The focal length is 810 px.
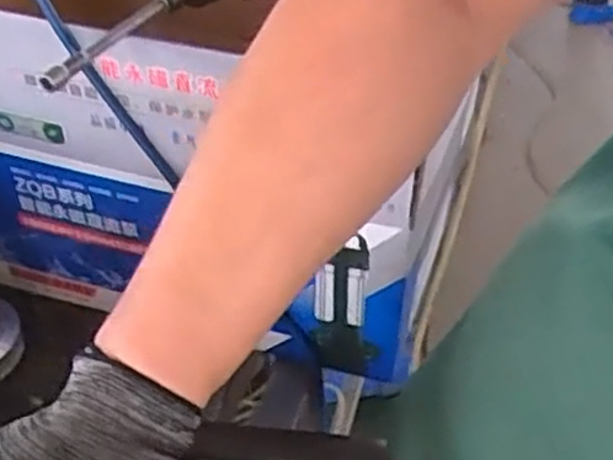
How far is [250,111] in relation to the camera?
343mm

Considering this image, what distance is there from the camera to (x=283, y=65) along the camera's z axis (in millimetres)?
342

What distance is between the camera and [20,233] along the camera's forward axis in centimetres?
72.8

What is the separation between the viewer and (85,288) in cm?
74.0

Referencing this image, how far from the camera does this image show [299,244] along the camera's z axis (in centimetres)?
35.7

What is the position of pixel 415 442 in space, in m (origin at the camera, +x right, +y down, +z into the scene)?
(0.047, 0.092, 0.353)

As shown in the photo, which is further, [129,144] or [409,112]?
[129,144]

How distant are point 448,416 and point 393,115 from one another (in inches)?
5.10

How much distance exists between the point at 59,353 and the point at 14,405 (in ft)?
0.20

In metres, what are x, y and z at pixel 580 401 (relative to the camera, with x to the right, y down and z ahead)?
(0.089, 0.056, 0.262)

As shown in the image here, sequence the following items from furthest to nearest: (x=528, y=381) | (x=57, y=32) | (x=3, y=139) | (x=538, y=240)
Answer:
(x=3, y=139) > (x=57, y=32) > (x=538, y=240) > (x=528, y=381)

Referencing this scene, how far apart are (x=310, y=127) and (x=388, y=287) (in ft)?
1.00

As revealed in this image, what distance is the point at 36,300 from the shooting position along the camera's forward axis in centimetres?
75.9

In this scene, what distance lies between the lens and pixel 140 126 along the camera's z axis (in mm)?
610

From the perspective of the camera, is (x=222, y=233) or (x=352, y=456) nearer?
(x=222, y=233)

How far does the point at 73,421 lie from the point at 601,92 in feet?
6.61

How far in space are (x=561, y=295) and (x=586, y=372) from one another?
34mm

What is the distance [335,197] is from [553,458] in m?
0.14

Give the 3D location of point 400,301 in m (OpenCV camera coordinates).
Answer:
(0.075, 0.057, 0.641)

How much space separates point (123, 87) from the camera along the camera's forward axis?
0.59 m

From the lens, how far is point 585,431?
0.26m

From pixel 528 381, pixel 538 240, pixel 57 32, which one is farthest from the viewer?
pixel 57 32

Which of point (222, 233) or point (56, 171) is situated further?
point (56, 171)
